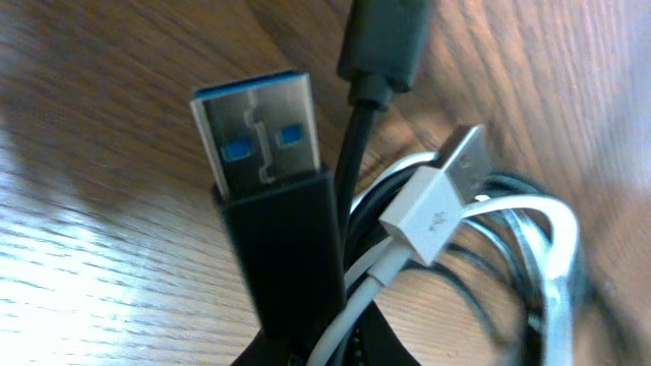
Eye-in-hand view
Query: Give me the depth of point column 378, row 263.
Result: Its depth is about 3.3 in.
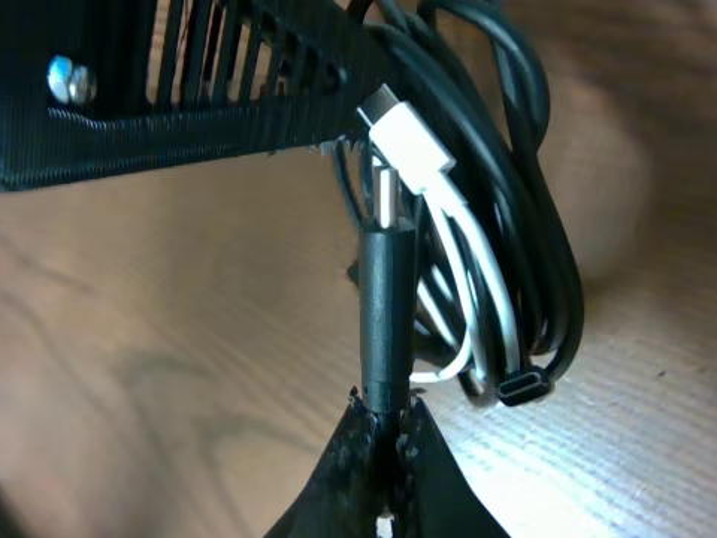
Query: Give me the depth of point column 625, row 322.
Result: Its depth is about 6.8 in.
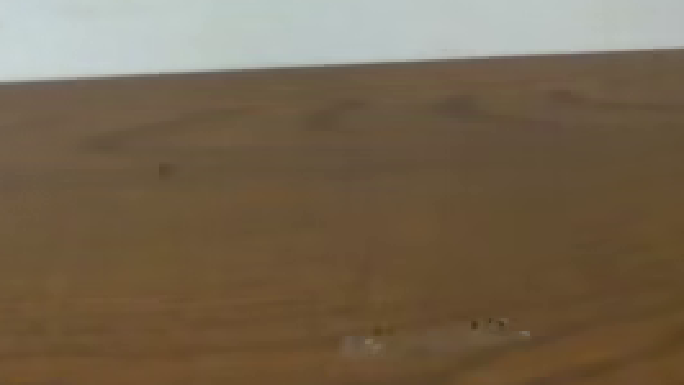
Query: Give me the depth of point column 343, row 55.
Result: Its depth is about 24.3 in.
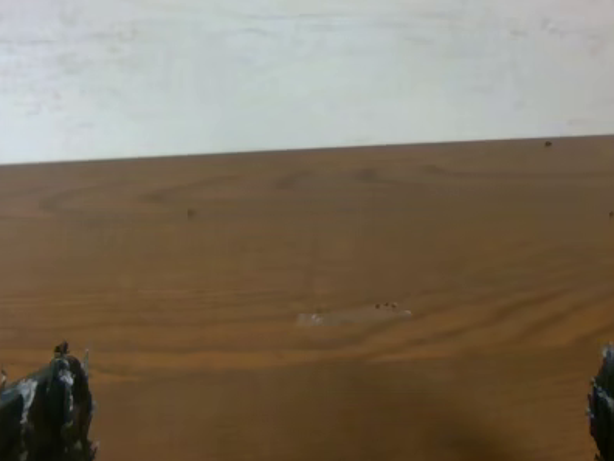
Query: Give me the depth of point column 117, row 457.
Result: Its depth is about 10.9 in.
